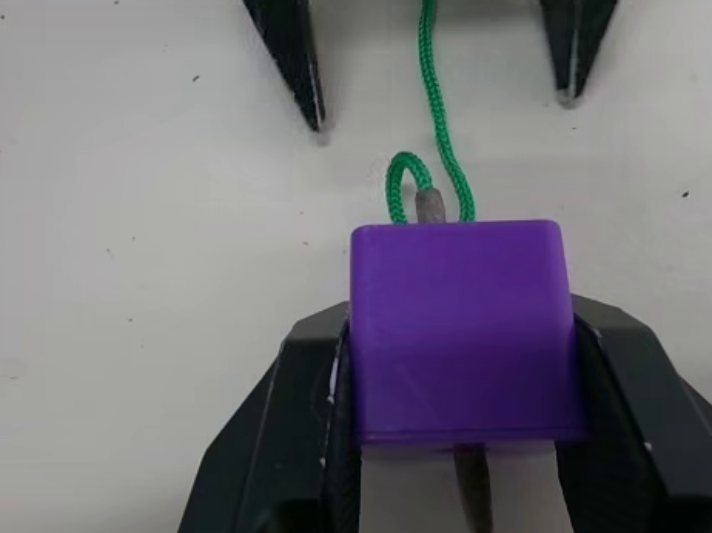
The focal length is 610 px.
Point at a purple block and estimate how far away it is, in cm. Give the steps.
Position in the image: (461, 307)
Opposite edges: (350, 336), (573, 329)
Size in the image = sqrt((573 - 350)**2 + (336 - 329)**2) = 223 px
Real size ~ 2.9 cm
Depth = focal length * real size / size in the image = 610 * 2.9 / 223 = 7.9 cm
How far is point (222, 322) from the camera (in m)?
0.103
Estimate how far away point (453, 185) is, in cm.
11.0
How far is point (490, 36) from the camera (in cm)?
12.1
